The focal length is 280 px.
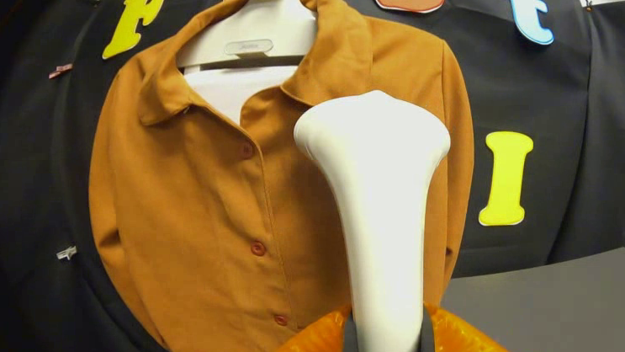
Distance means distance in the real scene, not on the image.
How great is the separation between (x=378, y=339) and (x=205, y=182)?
20.1 centimetres

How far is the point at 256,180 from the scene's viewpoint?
0.233m

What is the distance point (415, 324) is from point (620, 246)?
97.7 centimetres

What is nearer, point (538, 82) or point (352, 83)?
point (352, 83)

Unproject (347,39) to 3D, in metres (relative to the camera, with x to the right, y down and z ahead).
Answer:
(0.021, -0.134, 0.209)

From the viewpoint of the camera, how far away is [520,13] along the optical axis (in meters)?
0.511

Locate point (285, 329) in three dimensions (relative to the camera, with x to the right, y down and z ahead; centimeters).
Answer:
(-4.1, 18.5, 25.4)

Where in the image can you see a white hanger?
(251, 41)

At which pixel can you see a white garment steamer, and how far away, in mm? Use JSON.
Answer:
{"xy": [377, 214], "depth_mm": 111}

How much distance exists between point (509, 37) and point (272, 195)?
2.660 feet

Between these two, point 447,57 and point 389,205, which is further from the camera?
point 447,57

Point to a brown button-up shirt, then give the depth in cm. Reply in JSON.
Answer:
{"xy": [200, 214], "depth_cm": 24.5}

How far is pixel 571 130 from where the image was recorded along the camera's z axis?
0.590m

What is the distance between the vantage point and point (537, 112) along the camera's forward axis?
1.944ft

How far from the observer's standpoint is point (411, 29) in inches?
8.96

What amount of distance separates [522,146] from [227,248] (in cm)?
79.1

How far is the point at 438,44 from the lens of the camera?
0.227 meters

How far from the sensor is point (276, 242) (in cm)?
24.0

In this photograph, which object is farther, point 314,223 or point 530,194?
point 530,194

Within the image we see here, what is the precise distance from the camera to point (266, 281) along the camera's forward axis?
0.808 ft
